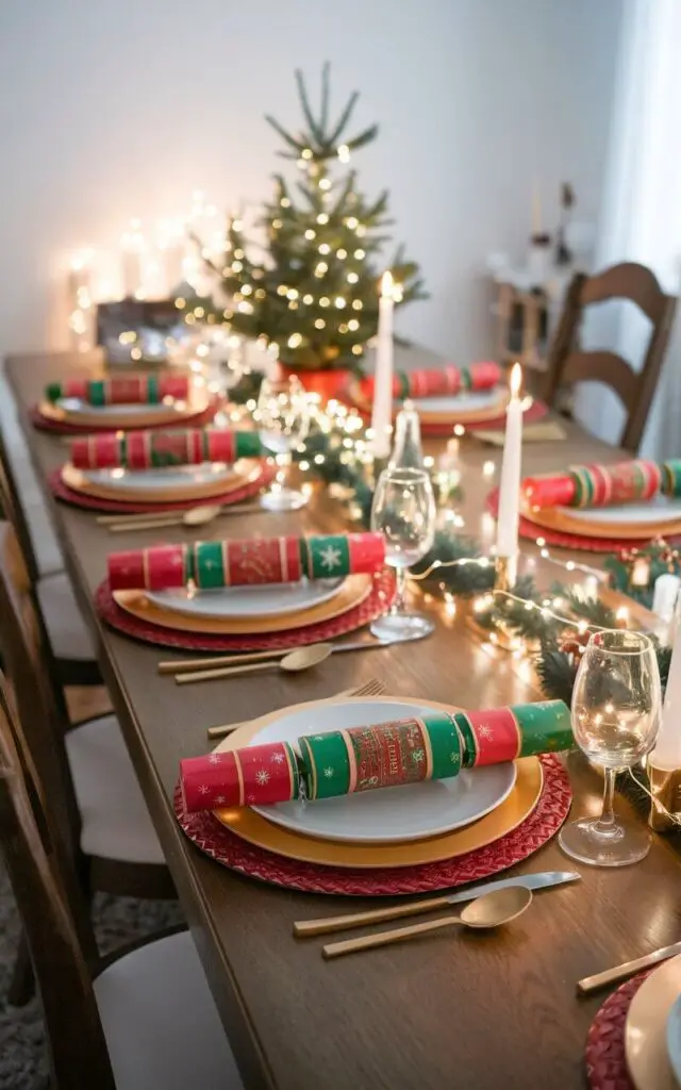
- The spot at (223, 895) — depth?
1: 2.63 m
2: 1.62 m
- 2
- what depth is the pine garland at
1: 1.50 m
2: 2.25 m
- 2
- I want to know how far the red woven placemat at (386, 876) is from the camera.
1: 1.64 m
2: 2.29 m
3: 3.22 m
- 1
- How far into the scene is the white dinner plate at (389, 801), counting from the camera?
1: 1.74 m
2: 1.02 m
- 1
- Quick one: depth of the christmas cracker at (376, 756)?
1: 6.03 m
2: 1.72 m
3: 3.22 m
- 2
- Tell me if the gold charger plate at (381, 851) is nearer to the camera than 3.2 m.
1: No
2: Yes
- 2
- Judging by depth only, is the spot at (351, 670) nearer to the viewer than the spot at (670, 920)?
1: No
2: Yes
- 1
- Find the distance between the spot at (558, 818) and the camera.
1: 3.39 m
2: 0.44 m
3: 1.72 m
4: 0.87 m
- 3
